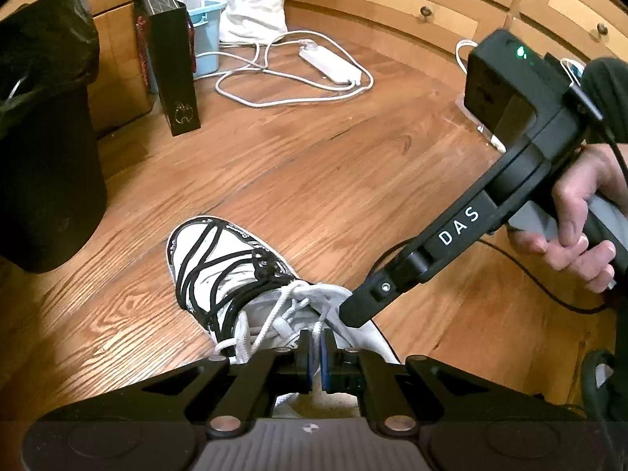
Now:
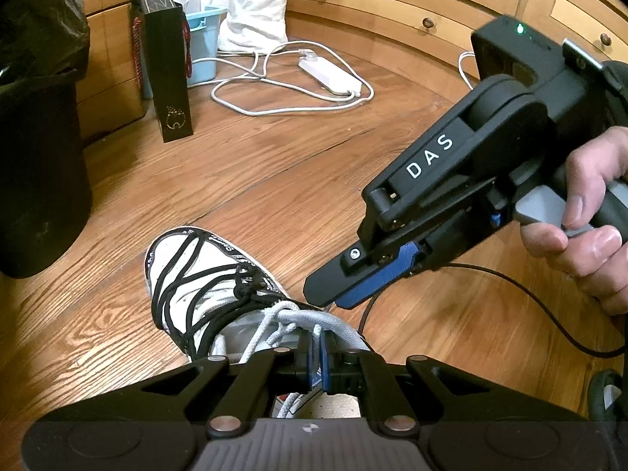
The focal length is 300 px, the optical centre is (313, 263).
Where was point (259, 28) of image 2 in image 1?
[258, 19]
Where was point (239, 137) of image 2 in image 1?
[246, 128]
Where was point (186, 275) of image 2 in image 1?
[207, 260]
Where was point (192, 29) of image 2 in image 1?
[194, 24]
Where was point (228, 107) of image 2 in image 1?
[232, 99]
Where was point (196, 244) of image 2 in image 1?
[215, 232]
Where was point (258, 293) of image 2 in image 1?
[274, 275]
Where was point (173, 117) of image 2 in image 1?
[181, 112]
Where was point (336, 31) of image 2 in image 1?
[335, 20]
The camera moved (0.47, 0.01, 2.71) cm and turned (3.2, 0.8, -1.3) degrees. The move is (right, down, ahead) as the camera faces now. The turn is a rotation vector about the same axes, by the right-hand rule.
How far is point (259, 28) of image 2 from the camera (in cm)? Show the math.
In image 1: (258, 19)
Lens distortion: too large to triangulate
Estimated depth ≈ 62.3 cm
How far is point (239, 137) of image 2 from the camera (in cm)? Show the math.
In image 1: (246, 128)
Lens distortion: too large to triangulate
Estimated depth ≈ 43.7 cm
